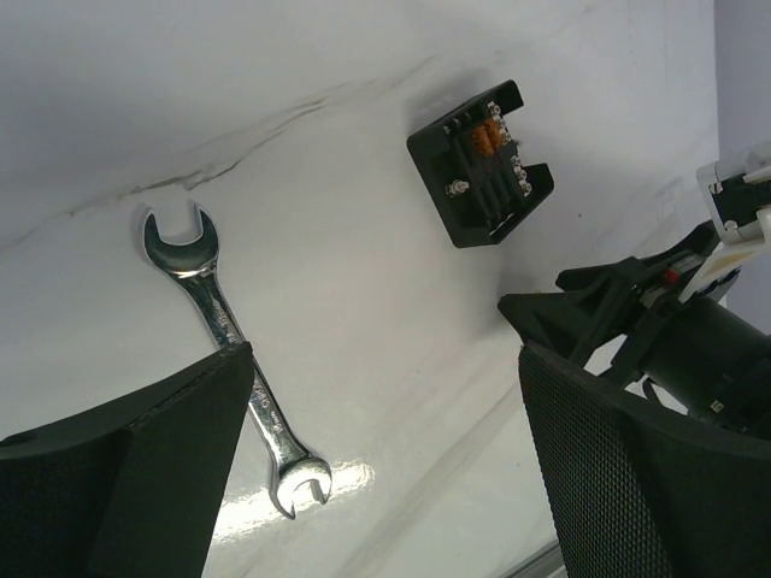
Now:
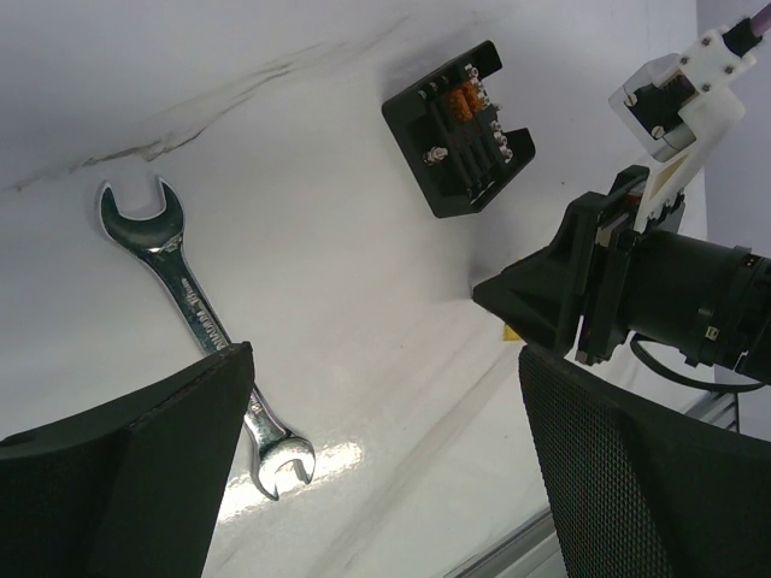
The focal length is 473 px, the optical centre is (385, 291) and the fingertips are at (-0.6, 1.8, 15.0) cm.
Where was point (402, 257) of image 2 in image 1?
[423, 285]
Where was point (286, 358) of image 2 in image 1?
[308, 380]
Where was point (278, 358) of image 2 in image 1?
[301, 380]
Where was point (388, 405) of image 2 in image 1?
[404, 428]
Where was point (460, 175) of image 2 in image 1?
[481, 207]
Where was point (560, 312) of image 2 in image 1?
[575, 348]
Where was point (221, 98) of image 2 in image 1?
[257, 131]
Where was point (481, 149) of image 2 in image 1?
[501, 183]
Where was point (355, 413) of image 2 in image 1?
[372, 436]
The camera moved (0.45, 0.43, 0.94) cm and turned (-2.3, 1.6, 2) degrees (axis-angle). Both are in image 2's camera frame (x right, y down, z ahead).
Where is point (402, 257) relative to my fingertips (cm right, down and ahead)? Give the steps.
Same point in image 1: (423, 285)
Lens distortion: small
Corrected for the turn = (423, 285) rotated by (2.3, -1.6, -2) degrees = (409, 265)
Disparity in y = 265 - 257 = 8 px, too small to triangulate
Estimated depth ≈ 29.9 cm
Right of the camera = (x - centre x) · depth / focal length = (402 - 385) · 29.9 / 473 = 1.1 cm
Down from the camera = (y - centre y) · depth / focal length = (257 - 291) · 29.9 / 473 = -2.1 cm
From the fingertips = (right, down, depth) - fingertips = (1.1, -2.1, 29.9) - (-0.6, 1.8, 15.0) = (1.7, -3.9, 14.9) cm
Between the fingers? no
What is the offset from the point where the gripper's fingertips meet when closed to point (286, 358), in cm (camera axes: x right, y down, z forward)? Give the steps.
Same point in image 1: (308, 380)
Lens distortion: small, but the point shifts too little to triangulate reliably
Estimated depth ≈ 24.8 cm
Right of the camera = (x - centre x) · depth / focal length = (286 - 385) · 24.8 / 473 = -5.2 cm
Down from the camera = (y - centre y) · depth / focal length = (358 - 291) · 24.8 / 473 = 3.5 cm
From the fingertips = (right, down, depth) - fingertips = (-5.2, 3.5, 24.8) - (-0.6, 1.8, 15.0) = (-4.6, 1.7, 9.8) cm
Between the fingers? no
